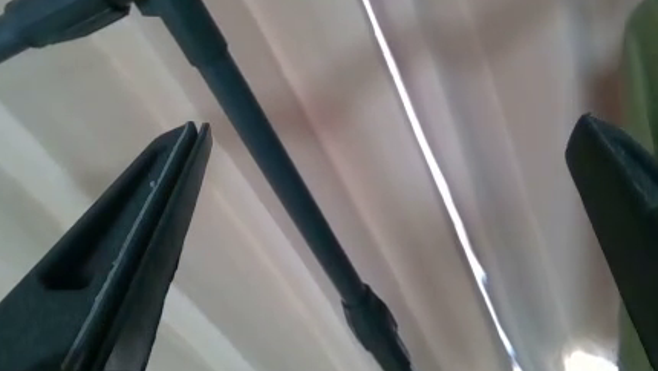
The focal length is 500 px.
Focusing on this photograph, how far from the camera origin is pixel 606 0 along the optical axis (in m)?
0.492

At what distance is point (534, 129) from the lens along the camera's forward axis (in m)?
0.567

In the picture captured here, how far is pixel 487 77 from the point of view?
536 millimetres

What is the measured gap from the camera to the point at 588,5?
1.618 feet
